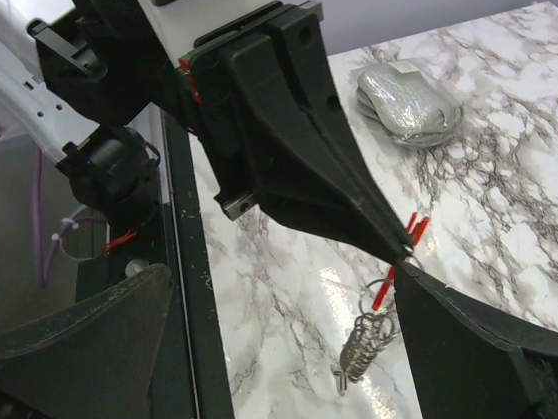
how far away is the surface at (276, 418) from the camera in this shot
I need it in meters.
0.37 m

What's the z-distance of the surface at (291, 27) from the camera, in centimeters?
17 cm

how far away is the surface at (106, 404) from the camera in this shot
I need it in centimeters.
10 cm

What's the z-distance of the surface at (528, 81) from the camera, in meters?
0.60 m

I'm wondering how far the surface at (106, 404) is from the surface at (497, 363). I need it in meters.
0.09 m

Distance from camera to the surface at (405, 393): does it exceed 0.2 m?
yes

